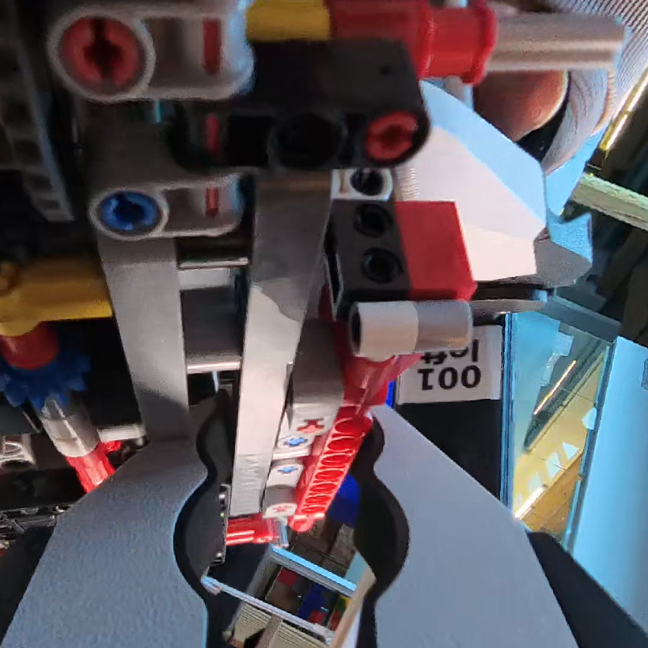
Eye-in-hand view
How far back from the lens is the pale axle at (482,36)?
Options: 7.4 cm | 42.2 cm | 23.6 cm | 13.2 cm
7.4 cm
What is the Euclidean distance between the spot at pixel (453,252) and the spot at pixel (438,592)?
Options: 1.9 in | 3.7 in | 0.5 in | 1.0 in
1.9 in
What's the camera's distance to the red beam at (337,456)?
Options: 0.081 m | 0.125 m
0.125 m
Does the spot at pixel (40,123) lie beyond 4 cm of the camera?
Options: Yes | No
Yes
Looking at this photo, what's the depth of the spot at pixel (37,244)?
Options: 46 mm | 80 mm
80 mm
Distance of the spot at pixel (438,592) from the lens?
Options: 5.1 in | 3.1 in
3.1 in
